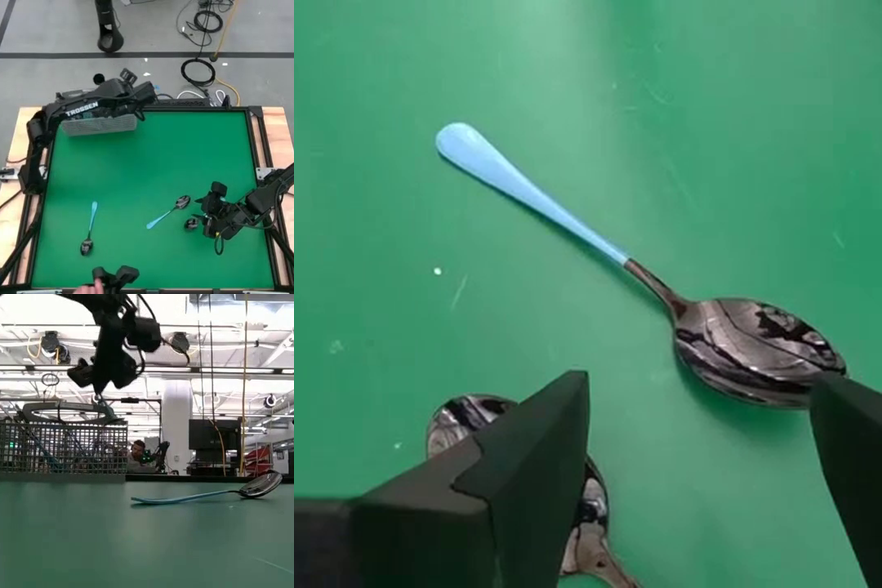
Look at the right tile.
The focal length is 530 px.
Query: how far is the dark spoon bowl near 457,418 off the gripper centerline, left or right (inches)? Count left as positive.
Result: 2.6
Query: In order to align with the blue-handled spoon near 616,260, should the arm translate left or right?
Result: left
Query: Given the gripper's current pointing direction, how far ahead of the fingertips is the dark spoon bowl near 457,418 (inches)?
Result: 1.3
